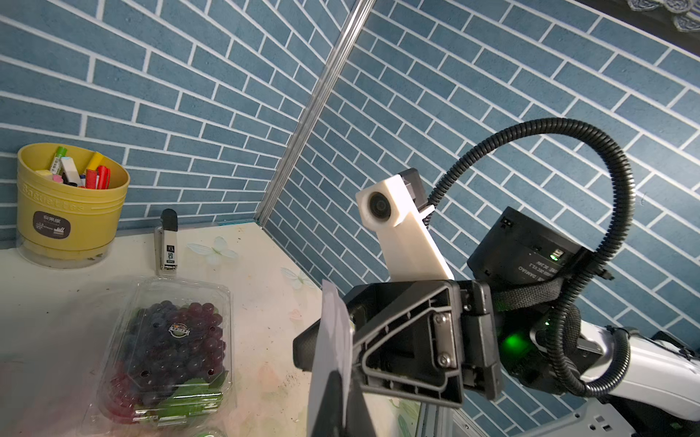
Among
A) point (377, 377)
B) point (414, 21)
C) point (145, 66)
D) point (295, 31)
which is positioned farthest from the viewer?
point (414, 21)

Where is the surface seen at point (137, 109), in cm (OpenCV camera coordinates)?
(-36.0, -20.7, 43.2)

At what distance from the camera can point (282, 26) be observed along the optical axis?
0.543 m

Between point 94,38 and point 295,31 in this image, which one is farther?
point 295,31

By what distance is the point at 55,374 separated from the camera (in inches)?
11.98

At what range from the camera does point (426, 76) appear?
0.631 meters

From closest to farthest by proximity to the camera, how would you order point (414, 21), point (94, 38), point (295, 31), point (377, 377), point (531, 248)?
point (377, 377) → point (531, 248) → point (94, 38) → point (295, 31) → point (414, 21)

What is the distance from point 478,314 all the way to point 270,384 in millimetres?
418

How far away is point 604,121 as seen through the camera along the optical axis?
0.500 meters

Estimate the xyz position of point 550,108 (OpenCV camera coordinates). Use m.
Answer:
(0.453, -0.257, 0.533)

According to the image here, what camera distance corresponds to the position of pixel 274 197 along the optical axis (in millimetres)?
841

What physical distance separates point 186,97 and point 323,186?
406 millimetres

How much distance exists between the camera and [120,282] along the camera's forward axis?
1.418ft

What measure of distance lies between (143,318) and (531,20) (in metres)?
0.897

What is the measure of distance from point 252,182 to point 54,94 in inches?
17.18

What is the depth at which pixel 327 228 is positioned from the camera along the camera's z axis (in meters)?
0.793

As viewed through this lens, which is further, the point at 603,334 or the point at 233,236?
the point at 233,236

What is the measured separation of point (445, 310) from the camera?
148 millimetres

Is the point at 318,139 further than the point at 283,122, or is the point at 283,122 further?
the point at 318,139

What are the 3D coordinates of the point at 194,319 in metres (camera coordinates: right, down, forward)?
(-0.229, 0.124, 0.381)

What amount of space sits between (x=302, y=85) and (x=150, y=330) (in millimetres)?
641

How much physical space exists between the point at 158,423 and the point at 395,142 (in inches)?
27.46

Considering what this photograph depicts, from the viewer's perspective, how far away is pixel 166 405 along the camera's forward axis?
0.944ft
